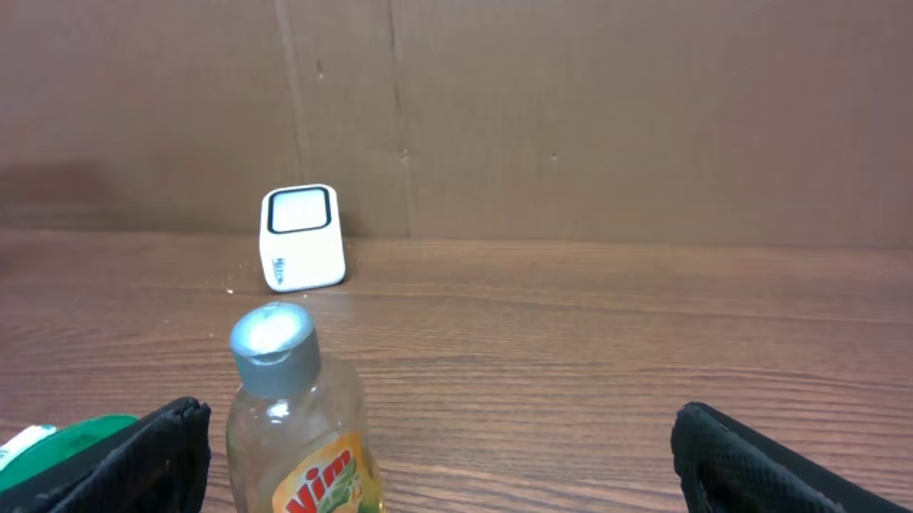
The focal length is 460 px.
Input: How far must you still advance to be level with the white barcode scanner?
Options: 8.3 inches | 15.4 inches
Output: 15.4 inches
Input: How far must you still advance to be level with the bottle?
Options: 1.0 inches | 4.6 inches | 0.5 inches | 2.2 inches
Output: 2.2 inches
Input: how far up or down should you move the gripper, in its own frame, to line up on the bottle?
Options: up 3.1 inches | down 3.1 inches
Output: down 3.1 inches
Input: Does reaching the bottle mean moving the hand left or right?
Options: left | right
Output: left
